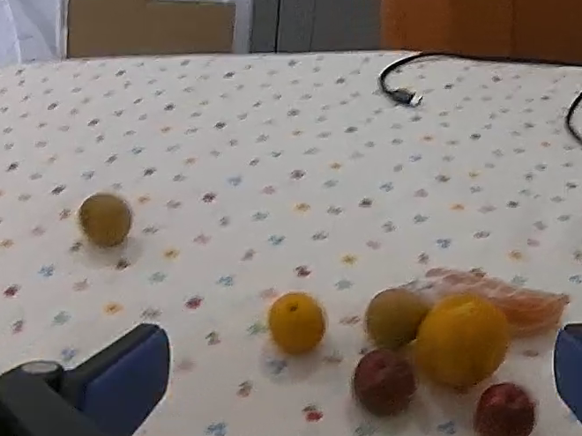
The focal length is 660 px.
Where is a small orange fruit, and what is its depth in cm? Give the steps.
Position in the image: (295, 322)
Edges: (292, 291), (303, 357)
Apparent span = √((303 − 292)² + (357 − 291)²) = 67 px
True span ≈ 2.8 cm
Depth = focal length × true span / apparent span = 660 × 2.8 / 67 = 27.6 cm
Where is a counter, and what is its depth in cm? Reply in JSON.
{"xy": [241, 153], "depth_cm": 40.5}
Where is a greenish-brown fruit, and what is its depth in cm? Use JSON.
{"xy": [395, 316], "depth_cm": 26.4}
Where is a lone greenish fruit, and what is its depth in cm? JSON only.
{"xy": [106, 219], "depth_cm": 30.3}
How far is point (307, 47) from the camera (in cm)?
177.4
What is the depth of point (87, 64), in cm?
50.7
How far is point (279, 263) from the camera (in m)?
0.32
